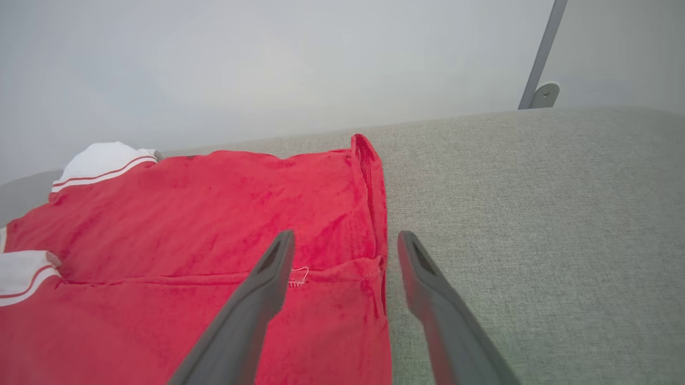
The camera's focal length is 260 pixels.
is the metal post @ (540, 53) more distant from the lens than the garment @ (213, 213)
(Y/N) Y
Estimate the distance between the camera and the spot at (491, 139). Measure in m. 0.269
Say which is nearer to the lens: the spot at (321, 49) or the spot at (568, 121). spot at (568, 121)
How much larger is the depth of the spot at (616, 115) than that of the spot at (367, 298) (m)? 0.096
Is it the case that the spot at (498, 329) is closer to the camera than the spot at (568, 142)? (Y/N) Y
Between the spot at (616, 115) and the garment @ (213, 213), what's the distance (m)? 0.425
